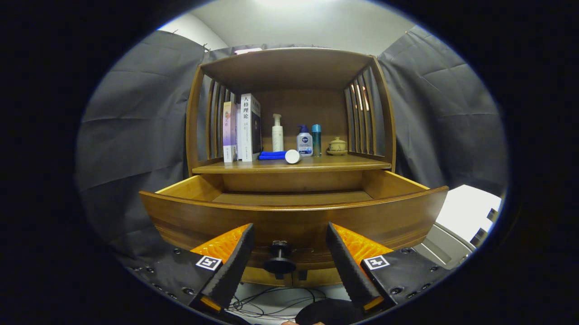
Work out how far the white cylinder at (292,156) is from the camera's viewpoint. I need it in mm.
386 millimetres.
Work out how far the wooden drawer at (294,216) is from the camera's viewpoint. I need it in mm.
144 millimetres.
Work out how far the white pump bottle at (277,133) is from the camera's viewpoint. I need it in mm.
559 millimetres.
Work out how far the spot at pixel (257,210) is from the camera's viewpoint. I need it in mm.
143 millimetres.
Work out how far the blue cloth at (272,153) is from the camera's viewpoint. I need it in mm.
509 millimetres.
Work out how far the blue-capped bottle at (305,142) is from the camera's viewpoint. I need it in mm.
540 millimetres.
